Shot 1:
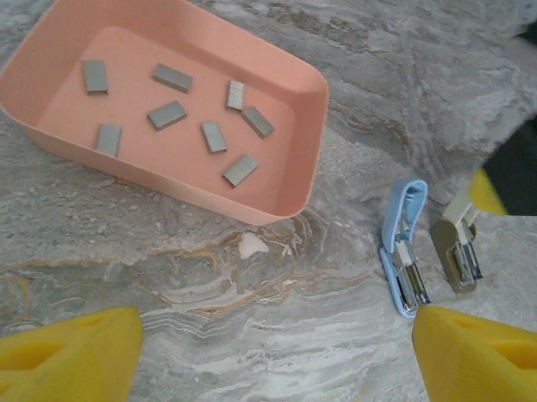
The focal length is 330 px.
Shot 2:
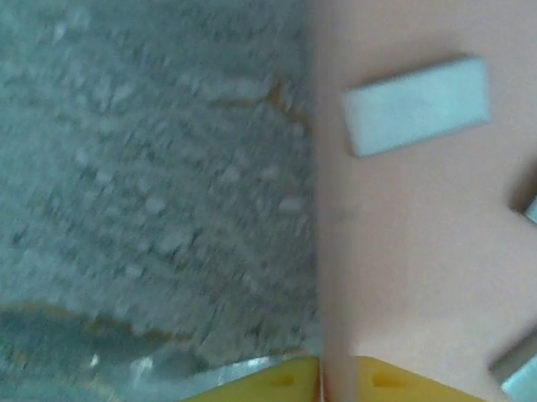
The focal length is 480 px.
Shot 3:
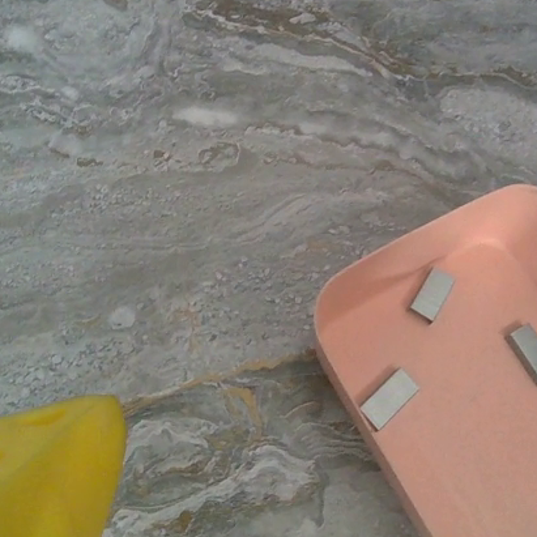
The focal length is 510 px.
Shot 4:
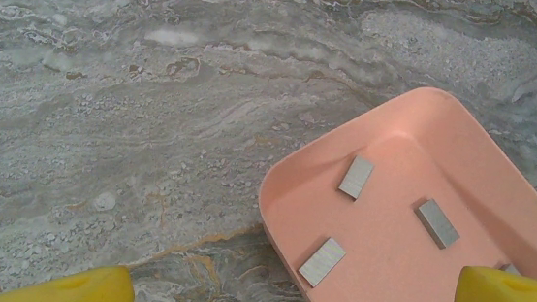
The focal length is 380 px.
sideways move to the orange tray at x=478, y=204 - 4.4 inches right
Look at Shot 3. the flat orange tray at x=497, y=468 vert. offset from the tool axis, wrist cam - 4.4 inches down
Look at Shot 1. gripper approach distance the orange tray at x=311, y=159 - 5.9 inches
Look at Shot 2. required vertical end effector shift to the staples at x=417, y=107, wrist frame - 2.0 inches up
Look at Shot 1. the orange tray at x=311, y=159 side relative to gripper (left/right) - right
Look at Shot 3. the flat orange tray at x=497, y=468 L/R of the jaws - right
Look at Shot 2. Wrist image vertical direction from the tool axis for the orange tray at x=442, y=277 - up
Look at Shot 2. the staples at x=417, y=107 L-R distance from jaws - 0.6 inches right
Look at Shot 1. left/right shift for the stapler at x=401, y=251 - 3.9 inches right
